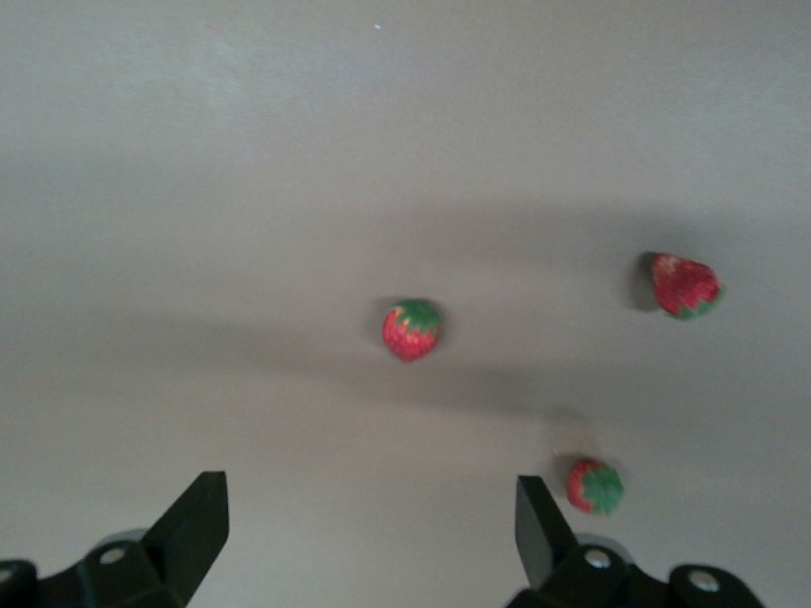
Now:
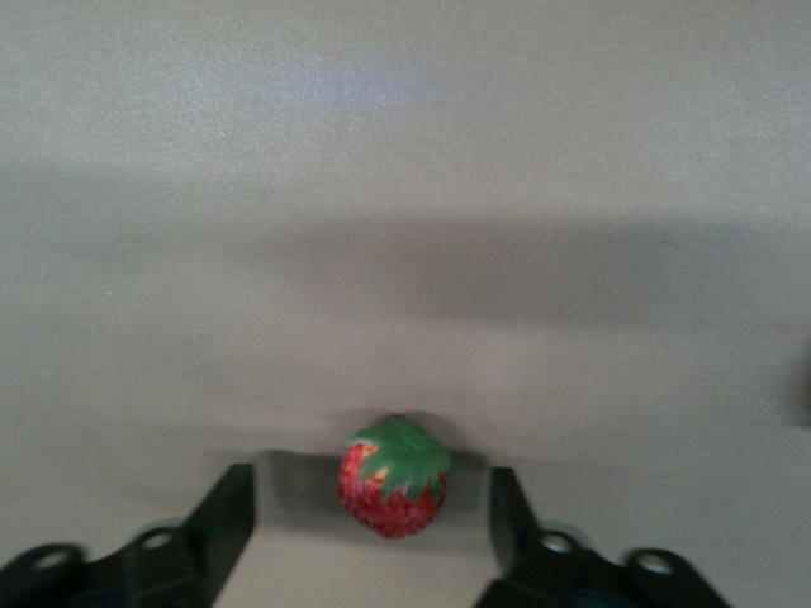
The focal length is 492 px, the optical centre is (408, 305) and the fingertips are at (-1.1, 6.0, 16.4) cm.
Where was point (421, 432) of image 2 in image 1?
[426, 305]
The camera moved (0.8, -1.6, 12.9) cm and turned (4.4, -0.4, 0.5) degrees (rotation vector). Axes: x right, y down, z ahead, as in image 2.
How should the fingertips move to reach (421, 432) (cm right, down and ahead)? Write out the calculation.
In image 1: (426, 305)
Lens distortion: small
Without the rotation = (426, 305) rotated by (-4.4, 0.4, -0.5) degrees = (430, 343)
Shift in y = 343 - 432 = -89 px
Pixels from centre = 343 - 305 = 38 px
Depth = (focal length * move down - pixels from centre * move ahead) / shift = (492 * (-1.6) - 38 * 12.9) / (-89) = (-787.2 - 490.2) / (-89) = -1277.4 / (-89) = 14.4 cm
Right of the camera = (x - centre x) * depth / focal length = (421 - 408) * 14.4 / 492 = 0.4 cm
Down from the camera = (y - centre y) * depth / focal length = (432 - 305) * 14.4 / 492 = 3.7 cm
Offset = (right, down, depth) - fingertips = (0.4, 3.7, 14.4) - (-1.1, 6.0, 16.4) = (1.5, -2.3, -2.0) cm
Would closing now pinch that exact spot? no
